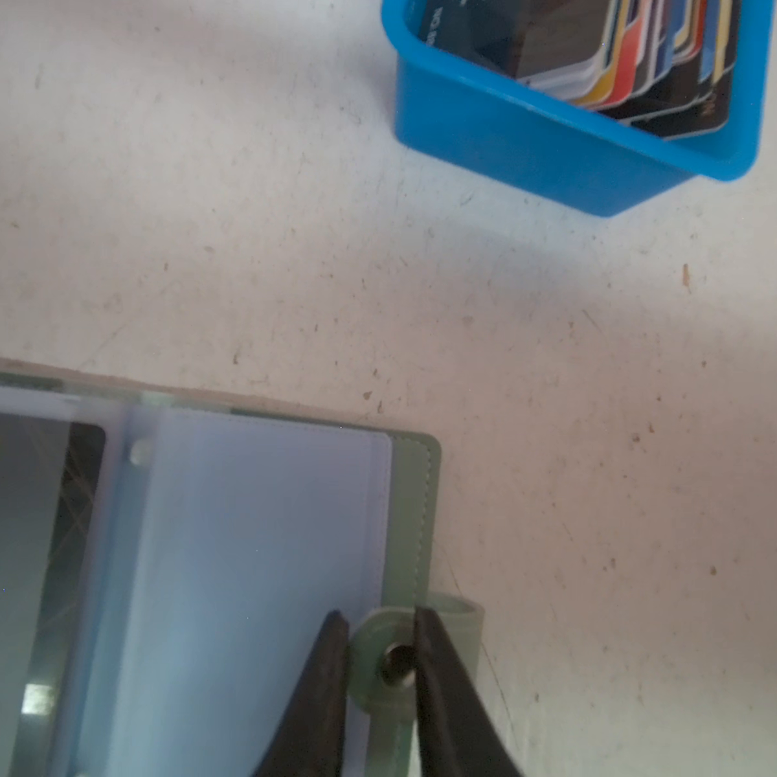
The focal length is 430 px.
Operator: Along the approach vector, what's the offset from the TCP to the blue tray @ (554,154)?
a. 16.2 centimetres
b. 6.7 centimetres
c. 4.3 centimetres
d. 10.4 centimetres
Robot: b.
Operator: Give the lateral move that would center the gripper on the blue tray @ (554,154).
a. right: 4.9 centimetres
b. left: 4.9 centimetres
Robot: a.
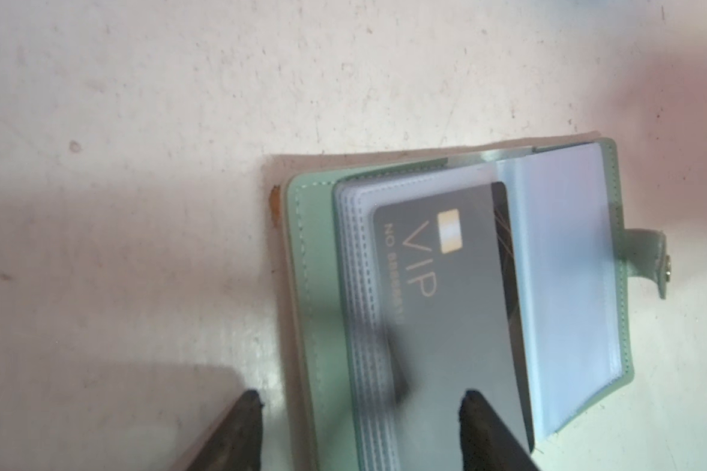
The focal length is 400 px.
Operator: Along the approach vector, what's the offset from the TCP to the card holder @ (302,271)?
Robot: 1.8 centimetres
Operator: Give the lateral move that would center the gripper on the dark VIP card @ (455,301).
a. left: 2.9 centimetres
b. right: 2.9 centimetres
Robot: b.
